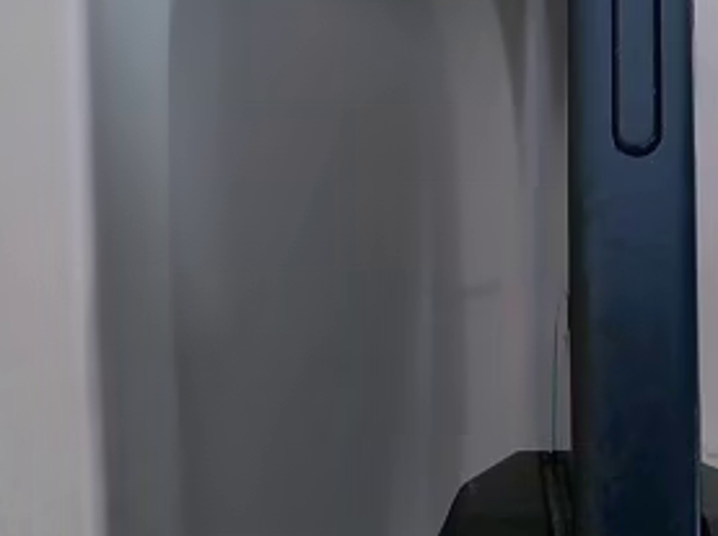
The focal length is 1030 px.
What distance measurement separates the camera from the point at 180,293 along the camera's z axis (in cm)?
10.4

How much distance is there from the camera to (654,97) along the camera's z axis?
7.1 centimetres

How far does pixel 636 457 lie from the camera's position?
0.214 feet

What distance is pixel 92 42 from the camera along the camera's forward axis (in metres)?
0.094

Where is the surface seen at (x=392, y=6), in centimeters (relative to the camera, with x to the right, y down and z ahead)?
(0.4, -3.0, 12.3)

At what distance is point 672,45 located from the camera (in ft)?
0.237

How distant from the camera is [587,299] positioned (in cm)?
6.9

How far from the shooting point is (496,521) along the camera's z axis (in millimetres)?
75

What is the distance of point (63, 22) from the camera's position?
0.308 feet

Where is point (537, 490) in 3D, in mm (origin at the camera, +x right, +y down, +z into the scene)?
(14, 18, 79)

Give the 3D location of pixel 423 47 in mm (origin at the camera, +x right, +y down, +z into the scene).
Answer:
(8, -26, 126)

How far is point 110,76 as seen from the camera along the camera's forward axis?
96 millimetres
